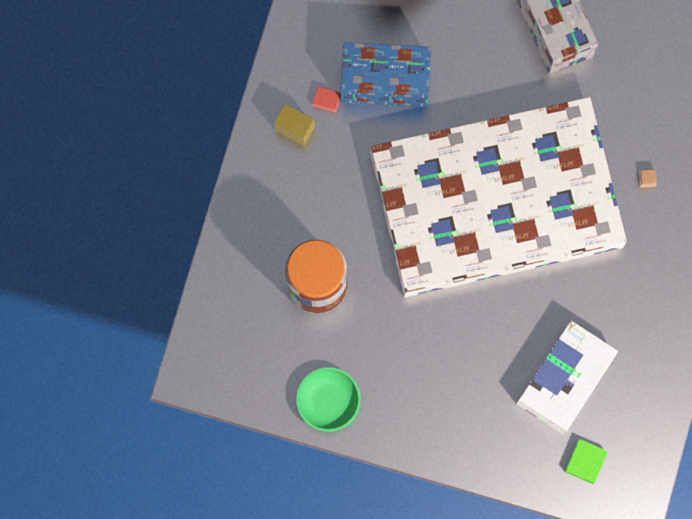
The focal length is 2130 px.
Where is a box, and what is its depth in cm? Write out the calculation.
Pixel: (566, 378)
Edge pixels: (539, 419), (594, 336)
Span in the image = √((594 - 539)² + (419 - 336)²) = 100 px
True span ≈ 13.6 cm
Depth = focal length × true span / span in the image = 2130 × 13.6 / 100 = 289.7 cm
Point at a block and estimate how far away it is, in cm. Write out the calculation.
Pixel: (586, 461)
Edge pixels: (579, 478), (593, 446)
Span in the image = √((593 - 579)² + (478 - 446)²) = 35 px
True span ≈ 4.8 cm
Depth = focal length × true span / span in the image = 2130 × 4.8 / 35 = 292.1 cm
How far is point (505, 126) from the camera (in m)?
2.964
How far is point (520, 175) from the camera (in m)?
2.952
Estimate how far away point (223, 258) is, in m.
2.989
